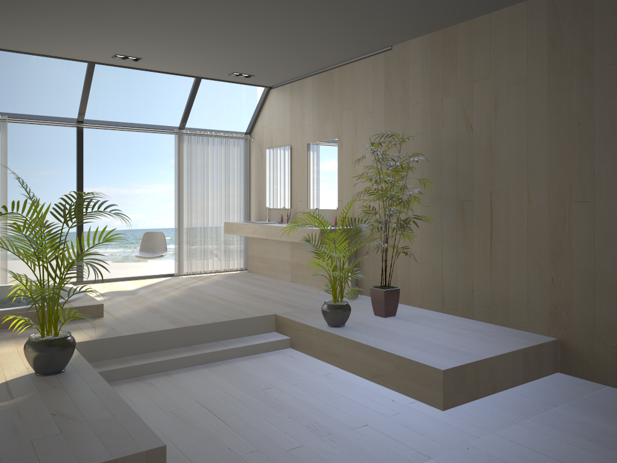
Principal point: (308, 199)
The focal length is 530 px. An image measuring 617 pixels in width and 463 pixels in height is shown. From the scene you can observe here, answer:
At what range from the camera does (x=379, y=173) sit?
503 centimetres

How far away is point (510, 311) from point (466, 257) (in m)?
0.62

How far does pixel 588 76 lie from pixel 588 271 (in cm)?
147

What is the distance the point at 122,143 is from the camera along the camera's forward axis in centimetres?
1703

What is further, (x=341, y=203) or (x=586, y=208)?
(x=341, y=203)

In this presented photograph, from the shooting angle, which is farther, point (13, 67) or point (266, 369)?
point (13, 67)

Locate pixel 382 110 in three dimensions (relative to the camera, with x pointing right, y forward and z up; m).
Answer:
(0.81, 5.88, 0.98)

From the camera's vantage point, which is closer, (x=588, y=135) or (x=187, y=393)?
(x=187, y=393)

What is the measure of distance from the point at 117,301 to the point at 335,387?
9.70 ft

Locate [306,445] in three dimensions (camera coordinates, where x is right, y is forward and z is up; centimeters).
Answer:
(-1, 295, -136)

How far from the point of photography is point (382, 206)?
17.4 feet

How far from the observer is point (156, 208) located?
17.4m

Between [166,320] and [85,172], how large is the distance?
1312cm

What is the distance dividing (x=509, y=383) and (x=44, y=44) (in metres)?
5.52

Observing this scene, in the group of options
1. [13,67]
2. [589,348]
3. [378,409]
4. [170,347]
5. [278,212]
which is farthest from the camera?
[13,67]

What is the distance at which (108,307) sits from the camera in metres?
5.44

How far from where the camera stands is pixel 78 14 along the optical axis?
476cm

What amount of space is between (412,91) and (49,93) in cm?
1395

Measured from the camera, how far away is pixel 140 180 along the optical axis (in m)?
17.2

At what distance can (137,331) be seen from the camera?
4.44 m

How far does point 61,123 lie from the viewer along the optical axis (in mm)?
6686

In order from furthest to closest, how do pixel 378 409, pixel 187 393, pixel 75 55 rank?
pixel 75 55, pixel 187 393, pixel 378 409

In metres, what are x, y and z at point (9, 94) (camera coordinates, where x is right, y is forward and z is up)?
(-8.69, 15.49, 3.03)
